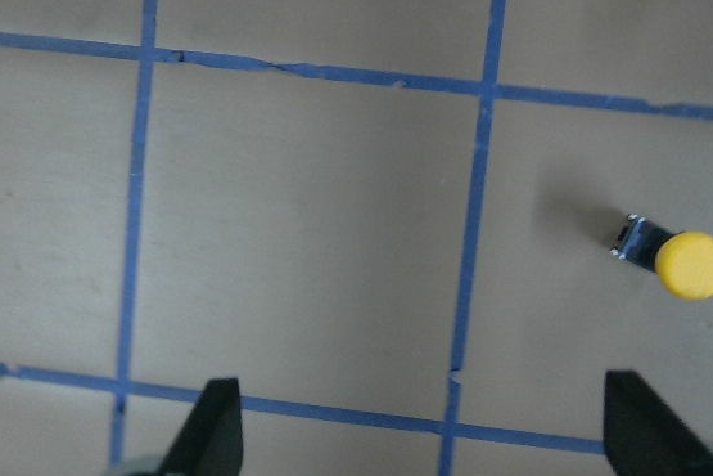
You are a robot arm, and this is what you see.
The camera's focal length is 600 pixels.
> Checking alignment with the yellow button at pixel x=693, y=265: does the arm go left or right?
right
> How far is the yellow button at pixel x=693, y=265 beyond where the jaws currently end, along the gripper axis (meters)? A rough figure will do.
0.17 meters
